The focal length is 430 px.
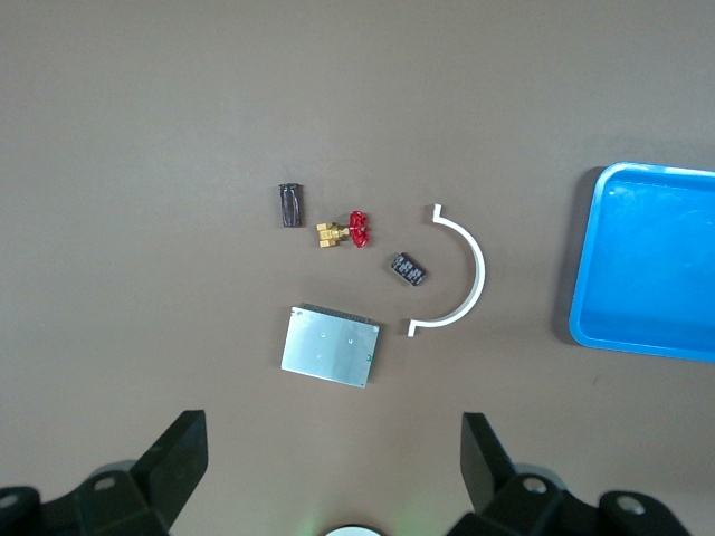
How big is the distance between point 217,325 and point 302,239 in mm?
193

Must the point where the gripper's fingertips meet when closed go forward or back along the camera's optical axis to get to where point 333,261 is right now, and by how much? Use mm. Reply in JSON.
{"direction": "forward", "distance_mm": 492}

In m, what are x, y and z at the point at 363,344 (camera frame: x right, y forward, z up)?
(0.004, 0.634, -0.105)

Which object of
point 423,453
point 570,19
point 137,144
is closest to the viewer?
point 570,19

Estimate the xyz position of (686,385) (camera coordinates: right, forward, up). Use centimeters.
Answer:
(49.7, 65.5, -17.3)

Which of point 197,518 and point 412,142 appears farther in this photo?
point 197,518

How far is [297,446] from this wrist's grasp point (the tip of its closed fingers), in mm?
590

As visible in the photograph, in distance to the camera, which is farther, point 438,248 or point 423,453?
point 423,453

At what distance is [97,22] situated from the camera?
62.1 cm

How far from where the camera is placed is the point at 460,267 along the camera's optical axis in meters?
0.65

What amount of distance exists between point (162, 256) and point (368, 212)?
32.5 cm

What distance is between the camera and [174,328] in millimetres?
685

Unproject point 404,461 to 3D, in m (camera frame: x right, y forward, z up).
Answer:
(0.071, 0.698, -0.306)

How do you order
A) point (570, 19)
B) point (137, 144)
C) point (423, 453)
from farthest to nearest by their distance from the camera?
point (423, 453) → point (137, 144) → point (570, 19)

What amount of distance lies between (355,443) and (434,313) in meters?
0.25

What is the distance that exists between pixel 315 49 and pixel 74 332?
58.1 centimetres

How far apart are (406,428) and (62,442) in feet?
1.90

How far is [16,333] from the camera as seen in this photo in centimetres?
70.0

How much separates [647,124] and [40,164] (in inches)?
35.23

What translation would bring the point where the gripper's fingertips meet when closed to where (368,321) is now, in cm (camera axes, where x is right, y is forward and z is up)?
(2.1, 49.8, -1.2)

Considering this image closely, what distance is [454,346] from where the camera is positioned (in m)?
0.67

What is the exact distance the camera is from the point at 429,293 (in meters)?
0.66

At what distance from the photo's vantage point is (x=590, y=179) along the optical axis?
24.31 inches

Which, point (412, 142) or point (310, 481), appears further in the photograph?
point (310, 481)

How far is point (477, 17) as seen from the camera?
1.948ft

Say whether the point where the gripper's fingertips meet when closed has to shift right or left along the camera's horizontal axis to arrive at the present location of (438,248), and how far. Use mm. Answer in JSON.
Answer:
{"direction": "right", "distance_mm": 125}

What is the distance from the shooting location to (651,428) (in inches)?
26.28
